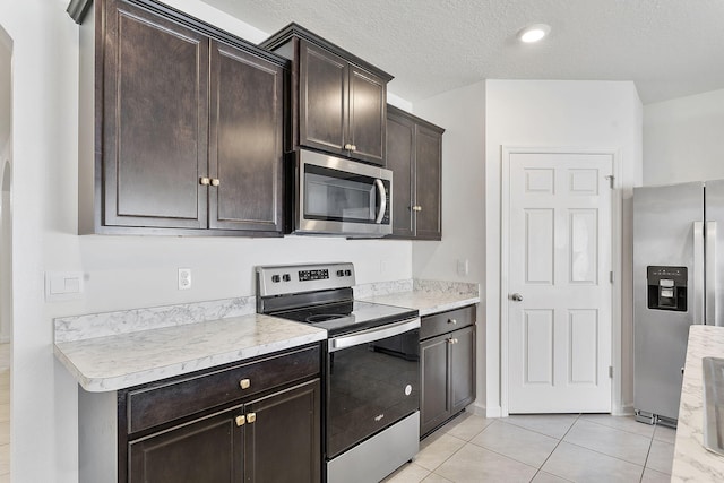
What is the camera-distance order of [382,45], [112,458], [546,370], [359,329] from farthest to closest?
[546,370], [382,45], [359,329], [112,458]

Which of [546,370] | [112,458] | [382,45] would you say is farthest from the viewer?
[546,370]

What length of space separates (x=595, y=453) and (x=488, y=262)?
1400mm

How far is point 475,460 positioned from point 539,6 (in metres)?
2.65

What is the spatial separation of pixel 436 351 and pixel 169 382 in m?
1.77

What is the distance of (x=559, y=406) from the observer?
3037mm

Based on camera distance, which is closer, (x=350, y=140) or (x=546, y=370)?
(x=350, y=140)

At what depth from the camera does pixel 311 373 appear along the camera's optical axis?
1.81 m

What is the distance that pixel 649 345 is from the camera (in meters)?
2.86

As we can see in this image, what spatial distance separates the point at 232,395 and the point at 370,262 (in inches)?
68.9

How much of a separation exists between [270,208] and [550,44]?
6.85 ft

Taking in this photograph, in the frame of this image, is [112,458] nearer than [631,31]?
Yes

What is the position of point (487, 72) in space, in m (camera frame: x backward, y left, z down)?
(-2.96, -0.95, -1.28)

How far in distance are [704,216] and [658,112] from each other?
4.59 feet

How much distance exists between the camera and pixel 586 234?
120 inches

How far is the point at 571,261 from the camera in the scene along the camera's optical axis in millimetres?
3053

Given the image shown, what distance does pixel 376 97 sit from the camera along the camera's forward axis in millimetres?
2484

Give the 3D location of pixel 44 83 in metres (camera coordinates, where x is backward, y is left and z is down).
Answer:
(-1.59, 1.30, -0.65)

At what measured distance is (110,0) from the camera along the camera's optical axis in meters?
1.47

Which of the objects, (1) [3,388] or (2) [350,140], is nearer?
(2) [350,140]

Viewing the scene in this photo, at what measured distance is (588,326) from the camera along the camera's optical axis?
10.0ft

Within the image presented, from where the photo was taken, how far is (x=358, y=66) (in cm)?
234

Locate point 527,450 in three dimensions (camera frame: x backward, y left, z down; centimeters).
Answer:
(-251, -107, 135)
